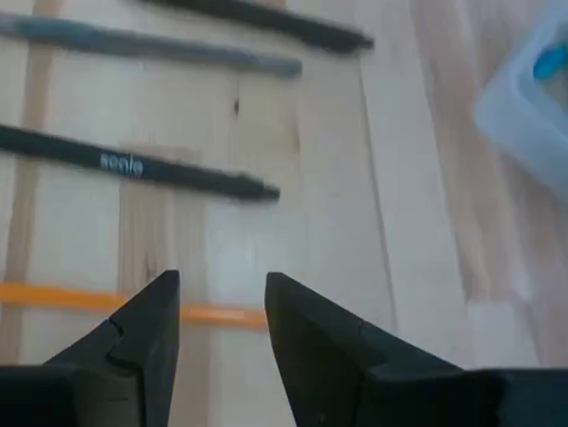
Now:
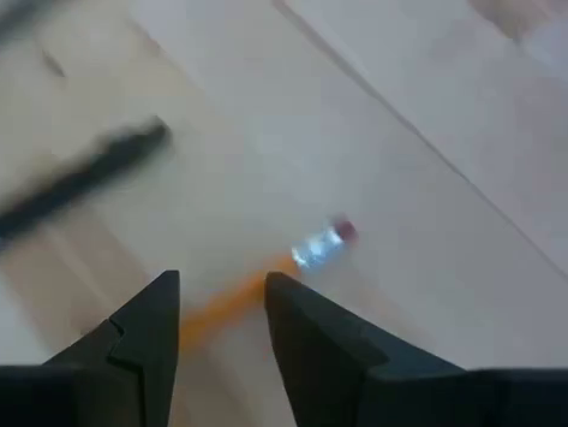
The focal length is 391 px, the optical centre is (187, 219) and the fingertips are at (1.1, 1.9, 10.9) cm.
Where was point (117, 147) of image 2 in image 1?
[246, 182]
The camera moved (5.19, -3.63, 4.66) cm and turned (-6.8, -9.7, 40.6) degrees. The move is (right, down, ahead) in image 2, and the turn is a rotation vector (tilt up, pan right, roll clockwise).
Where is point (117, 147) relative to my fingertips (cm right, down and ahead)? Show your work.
Match in image 1: (246, 182)
Lens distortion: small
Corrected for the turn = (246, 182) rotated by (6.8, 9.7, -40.6) degrees = (255, 81)
Parallax in x = 255 − 117 = 138 px
Pixels from centre = 255 − 187 = 68 px
Depth = (focal length × move right − pixels from centre × move ahead) / parallax = (391 × 5.19 − 68 × 4.66) / 138 = (2029.29 − 316.88) / 138 = 1712.41 / 138 = 12.4 cm
Right of the camera = (x − centre x) × depth / focal length = (117 − 187) × 12.4 / 391 = -2.2 cm
Down from the camera = (y − centre y) × depth / focal length = (147 − 219) × 12.4 / 391 = -2.3 cm
From the fingertips = (right, down, depth) − fingertips = (-2.2, -2.3, 12.4) − (1.1, 1.9, 10.9) = (-3.3, -4.2, 1.5) cm
Between the fingers? no
